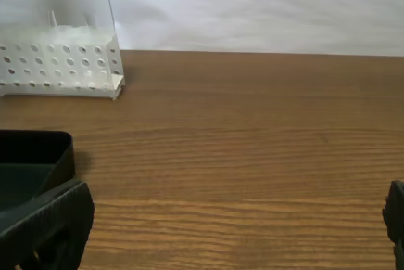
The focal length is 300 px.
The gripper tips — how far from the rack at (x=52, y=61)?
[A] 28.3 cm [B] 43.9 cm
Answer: [B] 43.9 cm
